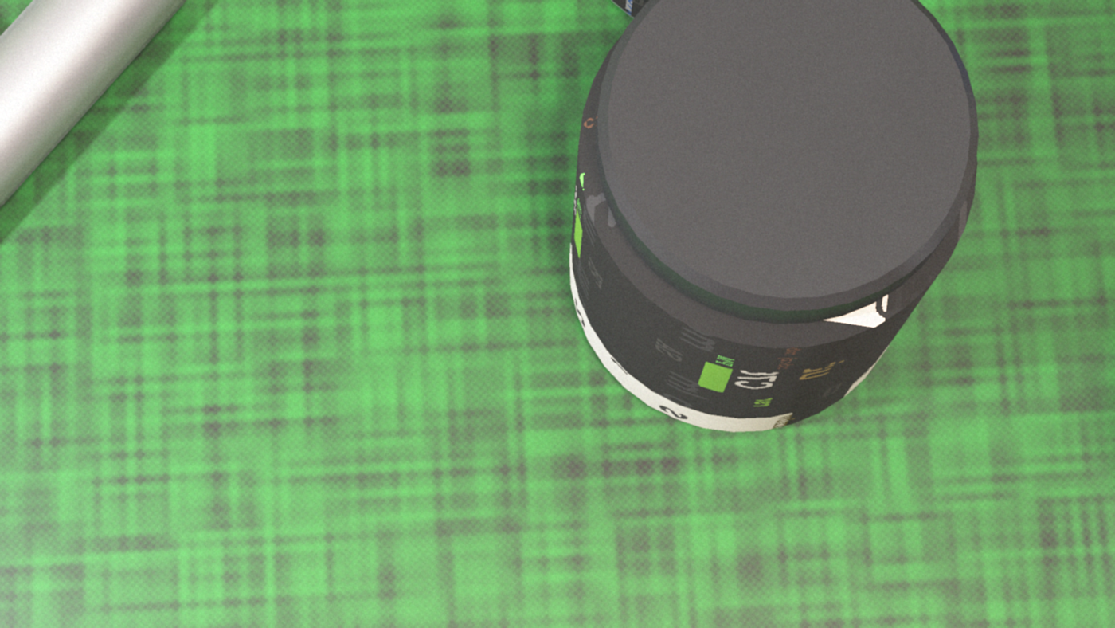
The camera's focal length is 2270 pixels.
the spot at pixel <389, 279> or the jar at pixel <766, 199> nearer to camera The jar at pixel <766, 199>.
Depth estimate for the spot at pixel <573, 170>, please. Give it in centimetres. About 56 centimetres.
Which is further off, the spot at pixel <649, 206> or the spot at pixel <477, 317>? The spot at pixel <477, 317>.
What is the distance between the camera and the spot at pixel <642, 390> (centimetres)? About 53 centimetres.
